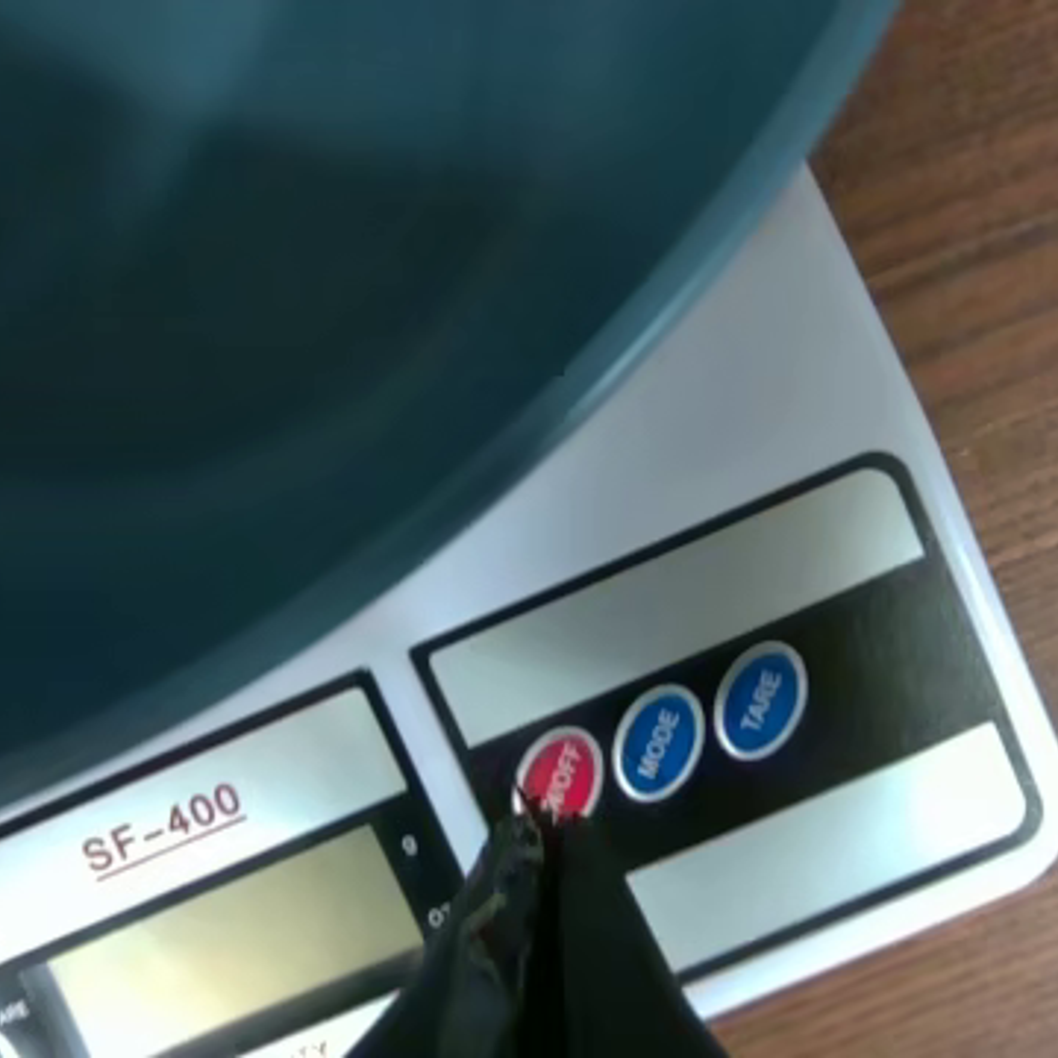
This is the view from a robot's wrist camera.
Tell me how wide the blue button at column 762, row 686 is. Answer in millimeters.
about 11 mm

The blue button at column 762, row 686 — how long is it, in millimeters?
about 16 mm

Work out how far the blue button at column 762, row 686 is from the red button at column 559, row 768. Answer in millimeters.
about 29 mm

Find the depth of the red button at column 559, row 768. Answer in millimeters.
about 125 mm

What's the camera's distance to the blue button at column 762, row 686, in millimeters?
about 124 mm

